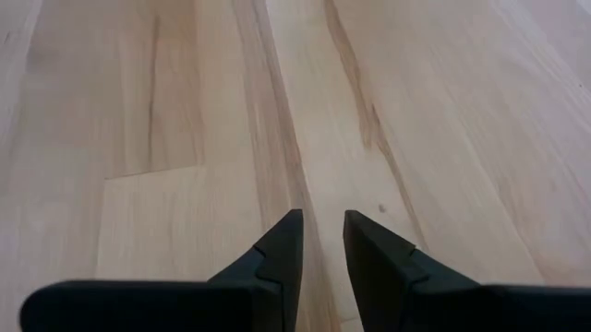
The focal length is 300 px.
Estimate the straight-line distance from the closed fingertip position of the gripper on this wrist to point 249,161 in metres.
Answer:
0.050

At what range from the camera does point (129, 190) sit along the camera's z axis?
13.1 centimetres

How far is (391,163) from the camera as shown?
14.6 centimetres

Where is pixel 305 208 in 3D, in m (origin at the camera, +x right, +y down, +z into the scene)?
(0.004, 0.018, 0.133)

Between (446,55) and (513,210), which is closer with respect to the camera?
(513,210)

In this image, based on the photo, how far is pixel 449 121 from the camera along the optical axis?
0.523 ft

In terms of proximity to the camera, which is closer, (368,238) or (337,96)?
(368,238)

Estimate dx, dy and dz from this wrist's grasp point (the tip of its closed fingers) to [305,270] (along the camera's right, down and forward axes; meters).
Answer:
(-0.007, 0.023, 0.012)

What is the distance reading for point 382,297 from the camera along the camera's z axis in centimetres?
7.1

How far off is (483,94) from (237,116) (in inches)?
5.46

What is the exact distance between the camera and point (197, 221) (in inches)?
5.00

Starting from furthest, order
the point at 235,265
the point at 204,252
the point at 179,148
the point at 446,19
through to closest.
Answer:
1. the point at 446,19
2. the point at 179,148
3. the point at 204,252
4. the point at 235,265

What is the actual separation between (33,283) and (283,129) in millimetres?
119

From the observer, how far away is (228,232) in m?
0.126

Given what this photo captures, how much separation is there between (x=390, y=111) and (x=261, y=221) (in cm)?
9.0

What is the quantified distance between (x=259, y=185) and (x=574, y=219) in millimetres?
148

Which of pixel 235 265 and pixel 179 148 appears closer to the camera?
pixel 235 265

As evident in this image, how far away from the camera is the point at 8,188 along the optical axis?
0.419 feet

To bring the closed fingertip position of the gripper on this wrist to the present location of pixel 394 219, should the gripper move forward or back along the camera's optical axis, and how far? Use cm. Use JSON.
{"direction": "forward", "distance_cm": 2.4}

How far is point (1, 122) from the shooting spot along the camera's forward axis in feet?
0.464

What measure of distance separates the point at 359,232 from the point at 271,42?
13.4 centimetres

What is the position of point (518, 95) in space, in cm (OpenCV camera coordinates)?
(12.9, -4.2, 17.1)

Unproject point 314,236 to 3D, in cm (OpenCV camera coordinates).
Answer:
(0.8, 2.9, 12.7)

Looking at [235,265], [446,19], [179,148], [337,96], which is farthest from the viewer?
[446,19]

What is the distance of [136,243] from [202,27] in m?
0.129

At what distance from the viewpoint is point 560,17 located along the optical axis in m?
0.206

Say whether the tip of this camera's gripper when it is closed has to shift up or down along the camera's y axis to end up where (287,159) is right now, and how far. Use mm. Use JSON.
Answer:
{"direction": "up", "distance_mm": 23}
